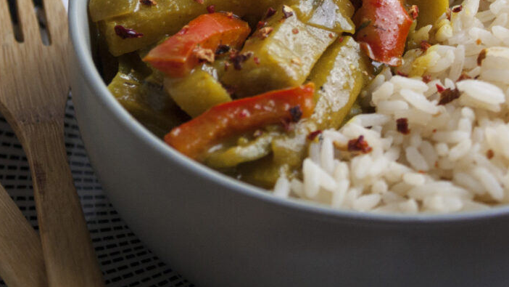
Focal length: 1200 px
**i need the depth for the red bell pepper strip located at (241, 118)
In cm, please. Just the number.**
28.9

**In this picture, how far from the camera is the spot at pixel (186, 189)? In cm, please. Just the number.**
27.1

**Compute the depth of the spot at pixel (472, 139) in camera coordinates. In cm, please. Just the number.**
28.7

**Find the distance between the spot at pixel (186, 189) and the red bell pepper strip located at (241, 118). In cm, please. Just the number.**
2.7

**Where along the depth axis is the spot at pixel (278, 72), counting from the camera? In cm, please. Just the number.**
29.4

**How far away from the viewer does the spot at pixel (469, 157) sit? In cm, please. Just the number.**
28.2

